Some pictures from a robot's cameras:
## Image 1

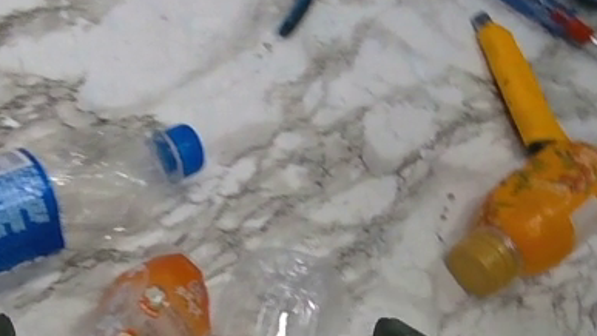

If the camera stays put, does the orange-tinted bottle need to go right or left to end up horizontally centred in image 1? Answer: Left.
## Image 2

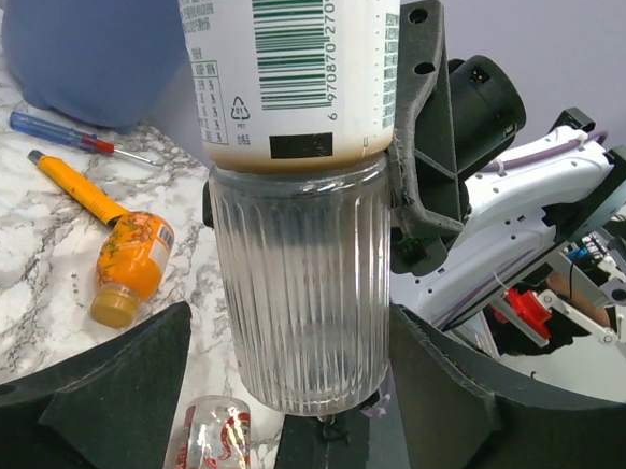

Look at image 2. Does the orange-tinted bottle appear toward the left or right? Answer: Left.
